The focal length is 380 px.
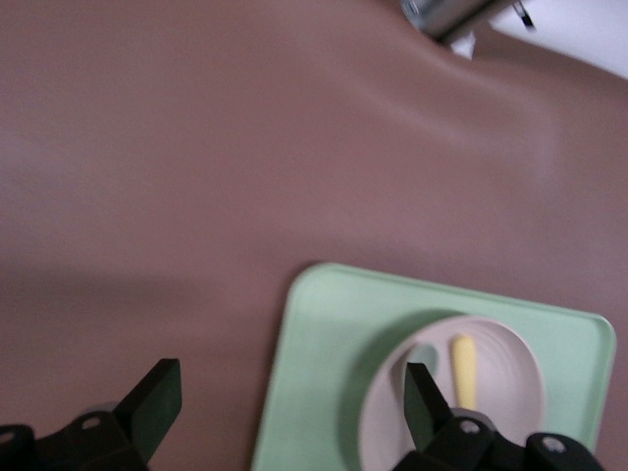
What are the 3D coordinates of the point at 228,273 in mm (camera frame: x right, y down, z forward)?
(-70, 26, 300)

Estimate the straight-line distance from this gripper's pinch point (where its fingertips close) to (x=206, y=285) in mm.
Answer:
155

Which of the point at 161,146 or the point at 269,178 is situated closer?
the point at 161,146

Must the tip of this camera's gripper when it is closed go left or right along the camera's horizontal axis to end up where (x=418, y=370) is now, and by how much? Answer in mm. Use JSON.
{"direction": "right", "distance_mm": 48}

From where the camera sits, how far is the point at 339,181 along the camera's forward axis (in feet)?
1.058

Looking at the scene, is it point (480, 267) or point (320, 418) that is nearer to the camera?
point (320, 418)

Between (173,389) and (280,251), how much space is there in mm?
174

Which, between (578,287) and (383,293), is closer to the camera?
(383,293)

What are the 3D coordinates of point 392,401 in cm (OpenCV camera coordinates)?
(6.7, 14.2, 33.2)

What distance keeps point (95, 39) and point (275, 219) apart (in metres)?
0.178

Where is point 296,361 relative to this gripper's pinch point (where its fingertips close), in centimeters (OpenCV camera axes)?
(-0.7, 3.9, 15.2)

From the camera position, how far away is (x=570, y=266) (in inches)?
15.95

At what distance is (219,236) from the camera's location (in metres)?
0.297

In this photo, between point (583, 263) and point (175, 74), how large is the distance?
17.39 inches

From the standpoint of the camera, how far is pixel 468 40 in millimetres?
349

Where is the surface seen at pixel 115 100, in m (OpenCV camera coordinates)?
(-0.144, -0.099, 0.269)

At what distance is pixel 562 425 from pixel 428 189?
29.9 centimetres

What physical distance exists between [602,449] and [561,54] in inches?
16.96

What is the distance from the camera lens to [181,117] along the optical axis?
0.283m

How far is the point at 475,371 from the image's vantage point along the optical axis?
35.4cm

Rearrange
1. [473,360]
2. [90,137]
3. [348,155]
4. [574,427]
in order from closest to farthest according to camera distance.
[90,137] < [348,155] < [473,360] < [574,427]

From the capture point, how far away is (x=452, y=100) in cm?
34.9

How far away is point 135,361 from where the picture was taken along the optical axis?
28.5 centimetres

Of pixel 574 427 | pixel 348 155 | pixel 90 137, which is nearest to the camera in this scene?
pixel 90 137

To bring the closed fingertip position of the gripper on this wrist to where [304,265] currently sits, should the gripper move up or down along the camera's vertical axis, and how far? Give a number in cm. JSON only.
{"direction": "up", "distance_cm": 4.1}

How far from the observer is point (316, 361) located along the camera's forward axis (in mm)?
321

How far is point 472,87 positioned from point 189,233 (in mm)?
286
